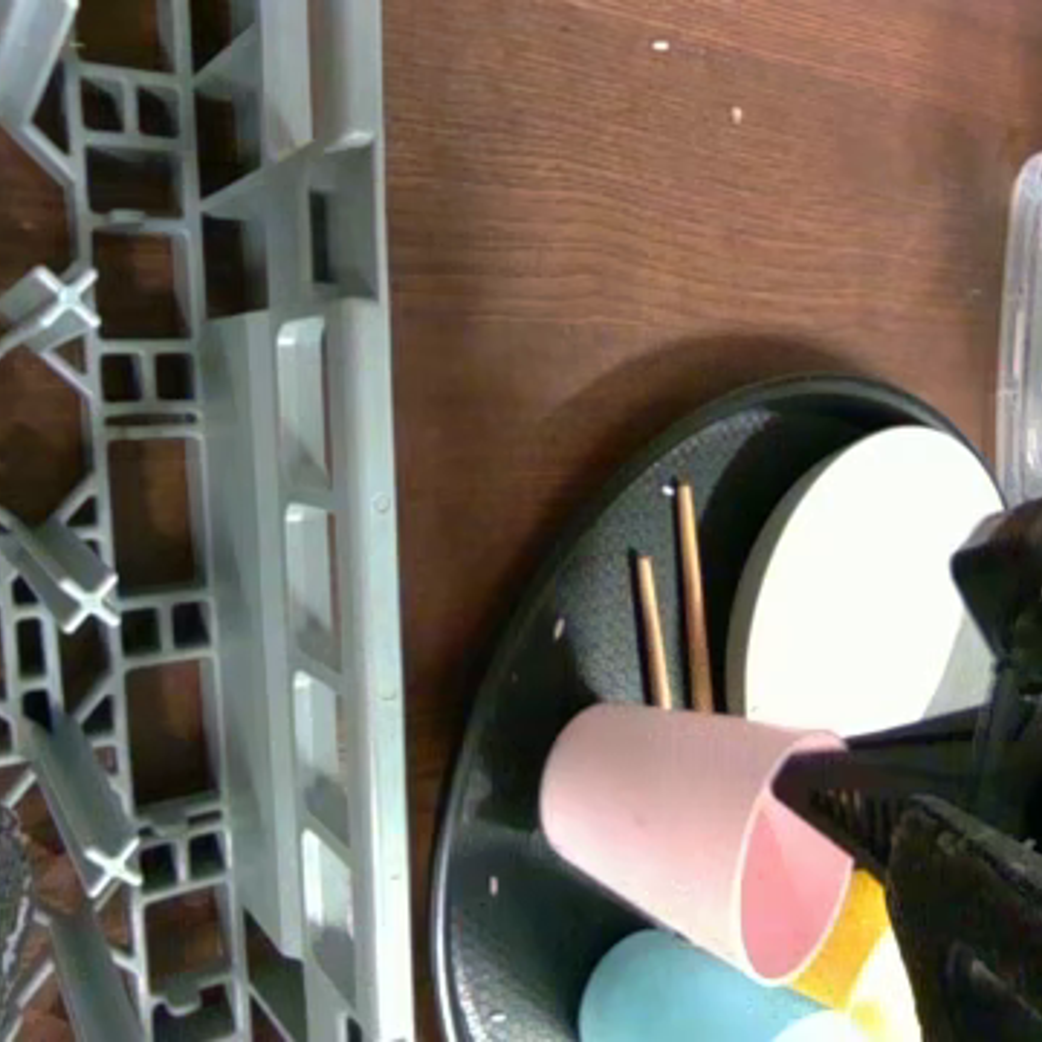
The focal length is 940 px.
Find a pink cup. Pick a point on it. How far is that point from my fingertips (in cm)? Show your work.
Where the fingertips would meet: at (455, 855), depth ~ 9.5 cm
Pink cup: at (667, 823), depth ~ 28.9 cm
Ahead = object depth - fingertip depth = 28.9 - 9.5 = 19.4 cm
Right of the fingertips ~ 6.3 cm
Down from the fingertips ~ 5.9 cm
Distance = sqrt(ahead**2 + right**2 + down**2) = sqrt(19.4**2 + 6.3**2 + 5.9**2) = 21.2 cm
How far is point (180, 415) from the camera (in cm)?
25.8
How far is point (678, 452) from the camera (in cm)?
36.1
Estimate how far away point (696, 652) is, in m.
0.373
